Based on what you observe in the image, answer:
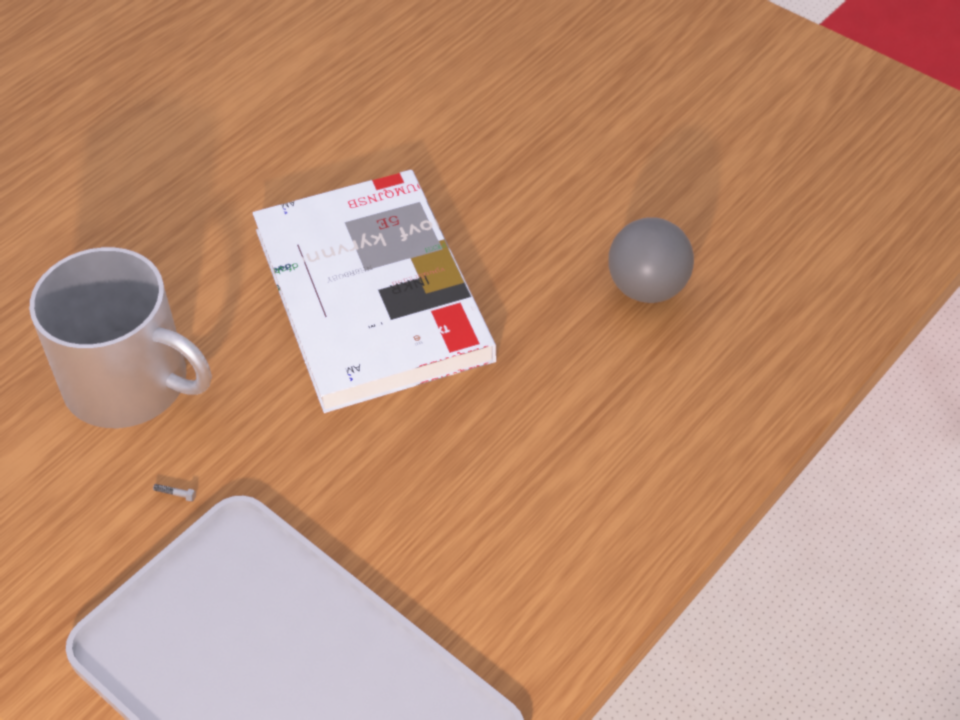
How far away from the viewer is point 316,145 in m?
1.23

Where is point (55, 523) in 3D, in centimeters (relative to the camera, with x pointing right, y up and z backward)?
(-28.1, -10.8, -101.0)

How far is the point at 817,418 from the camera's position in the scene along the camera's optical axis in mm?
1050

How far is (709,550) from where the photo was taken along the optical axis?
98.6 cm

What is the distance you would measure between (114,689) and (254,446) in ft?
0.64

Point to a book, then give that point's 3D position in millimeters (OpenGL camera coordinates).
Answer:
[372,290], at (-78, 50, -1104)

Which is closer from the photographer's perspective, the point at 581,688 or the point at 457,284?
the point at 581,688

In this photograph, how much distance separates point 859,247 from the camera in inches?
45.17

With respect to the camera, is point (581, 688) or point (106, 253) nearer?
point (581, 688)

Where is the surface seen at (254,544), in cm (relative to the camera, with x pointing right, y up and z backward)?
(-14.7, -12.0, -99.3)

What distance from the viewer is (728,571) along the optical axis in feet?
6.70

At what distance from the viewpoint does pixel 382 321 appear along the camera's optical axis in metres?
1.09

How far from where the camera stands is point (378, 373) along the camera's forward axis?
1057mm

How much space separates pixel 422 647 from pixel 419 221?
13.65 inches

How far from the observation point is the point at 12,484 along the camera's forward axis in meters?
1.03

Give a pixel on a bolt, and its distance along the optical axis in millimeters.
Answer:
(176,492), 1016 millimeters

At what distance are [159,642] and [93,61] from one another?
56.8 centimetres

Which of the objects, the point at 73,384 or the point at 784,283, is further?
the point at 784,283

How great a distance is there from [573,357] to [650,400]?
0.07 metres
